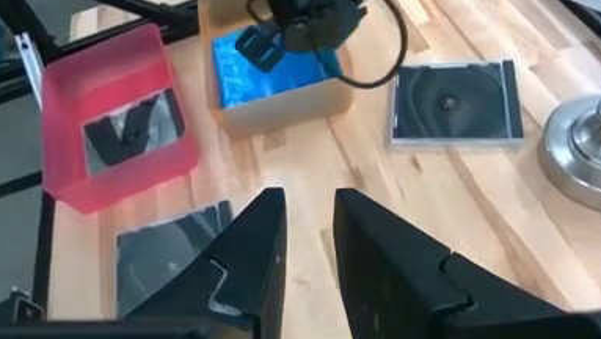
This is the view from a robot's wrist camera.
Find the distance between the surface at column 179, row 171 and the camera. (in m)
I'd estimate 0.639m.
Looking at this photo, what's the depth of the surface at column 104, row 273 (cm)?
Estimated at 58.3cm.
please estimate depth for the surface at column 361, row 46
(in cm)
The surface at column 361, row 46 sits about 71.7cm away.
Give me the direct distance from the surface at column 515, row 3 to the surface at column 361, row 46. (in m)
Roughly 0.217m in a straight line.
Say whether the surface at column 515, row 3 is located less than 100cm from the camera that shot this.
Yep
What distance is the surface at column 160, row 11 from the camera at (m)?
The camera is 0.770m from the surface at column 160, row 11.
